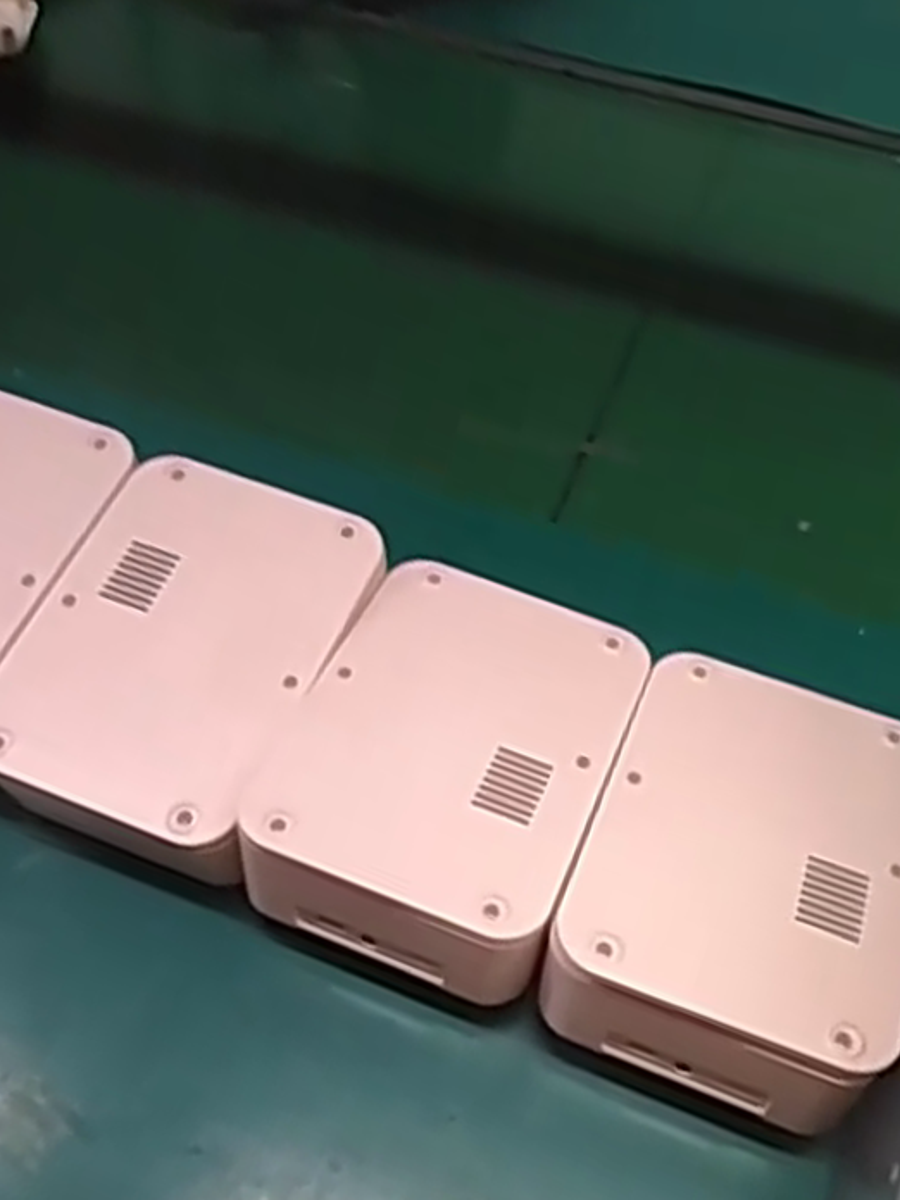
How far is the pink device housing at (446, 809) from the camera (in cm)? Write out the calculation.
Opposite edges: (503, 584), (361, 954)
True size ~ 13.1 cm
Size in the image = sqrt((503 - 361)**2 + (954 - 584)**2) = 396 px
Focal length ~ 1190 px
Depth = focal length * true size / size in the image = 1190 * 13.1 / 396 = 39.4 cm
